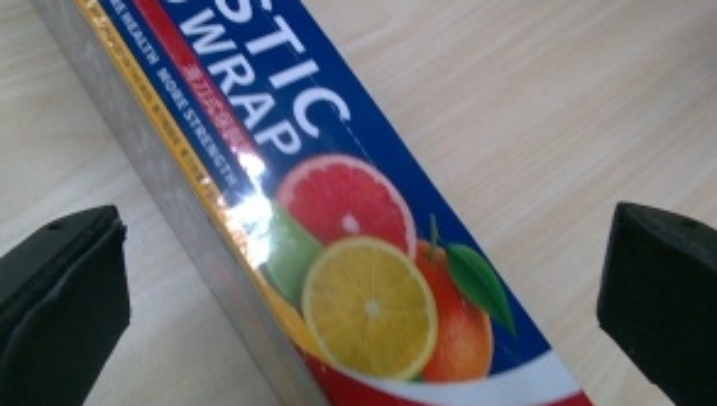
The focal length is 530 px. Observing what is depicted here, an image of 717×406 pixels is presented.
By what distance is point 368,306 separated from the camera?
0.115 meters

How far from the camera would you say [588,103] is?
227 mm

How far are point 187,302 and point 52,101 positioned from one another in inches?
3.02

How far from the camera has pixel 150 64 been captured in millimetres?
115

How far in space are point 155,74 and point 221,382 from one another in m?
0.088

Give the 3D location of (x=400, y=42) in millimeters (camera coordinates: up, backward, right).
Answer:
(62, -207, 16)

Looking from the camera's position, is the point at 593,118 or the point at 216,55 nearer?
the point at 216,55

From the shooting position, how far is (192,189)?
4.42 inches

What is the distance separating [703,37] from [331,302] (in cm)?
24.5

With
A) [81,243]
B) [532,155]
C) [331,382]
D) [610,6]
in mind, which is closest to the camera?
[81,243]

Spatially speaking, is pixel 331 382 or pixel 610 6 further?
pixel 610 6

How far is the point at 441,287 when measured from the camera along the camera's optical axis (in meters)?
0.123

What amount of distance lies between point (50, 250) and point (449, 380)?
0.084 m

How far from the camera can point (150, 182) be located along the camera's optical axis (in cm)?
15.0

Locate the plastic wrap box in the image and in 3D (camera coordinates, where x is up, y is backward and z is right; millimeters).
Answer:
[331,194], at (2, -120, -6)

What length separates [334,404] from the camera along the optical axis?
10.8cm

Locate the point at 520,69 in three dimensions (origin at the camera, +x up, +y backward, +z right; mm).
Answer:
(54, -221, 65)

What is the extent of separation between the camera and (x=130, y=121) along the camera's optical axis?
0.130m
